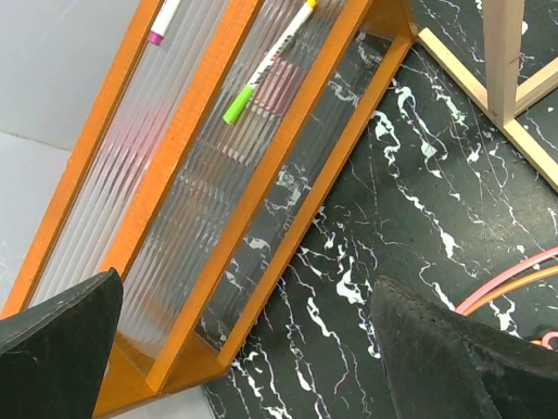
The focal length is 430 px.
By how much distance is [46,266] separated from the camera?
1.129 ft

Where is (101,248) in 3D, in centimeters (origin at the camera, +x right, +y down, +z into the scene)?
(-13.9, 3.0, 32.4)

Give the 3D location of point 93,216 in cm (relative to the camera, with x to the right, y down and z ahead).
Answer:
(-15.0, 0.6, 33.4)

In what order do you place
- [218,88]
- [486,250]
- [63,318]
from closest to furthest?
[63,318] < [218,88] < [486,250]

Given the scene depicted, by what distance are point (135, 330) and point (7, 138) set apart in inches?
12.97

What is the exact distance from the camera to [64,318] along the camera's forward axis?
100mm

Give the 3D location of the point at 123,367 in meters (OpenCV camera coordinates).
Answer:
(-0.167, 0.169, 0.438)

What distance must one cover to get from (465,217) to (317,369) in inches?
9.83

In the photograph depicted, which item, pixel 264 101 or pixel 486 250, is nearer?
pixel 264 101

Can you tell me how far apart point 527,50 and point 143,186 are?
430mm

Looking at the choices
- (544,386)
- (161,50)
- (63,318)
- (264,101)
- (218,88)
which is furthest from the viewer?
(264,101)

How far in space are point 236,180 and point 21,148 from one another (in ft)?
1.154

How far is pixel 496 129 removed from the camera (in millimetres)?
478

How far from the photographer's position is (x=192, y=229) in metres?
0.452

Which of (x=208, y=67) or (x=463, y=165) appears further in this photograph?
(x=463, y=165)

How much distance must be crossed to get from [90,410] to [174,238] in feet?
1.142

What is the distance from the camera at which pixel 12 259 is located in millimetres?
478

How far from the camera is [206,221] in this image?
0.445m

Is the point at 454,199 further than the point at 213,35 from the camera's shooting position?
Yes

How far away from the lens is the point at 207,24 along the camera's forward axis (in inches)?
11.71

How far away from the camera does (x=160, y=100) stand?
0.310m

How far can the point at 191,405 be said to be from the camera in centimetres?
58.6

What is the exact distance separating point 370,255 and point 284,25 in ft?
0.898
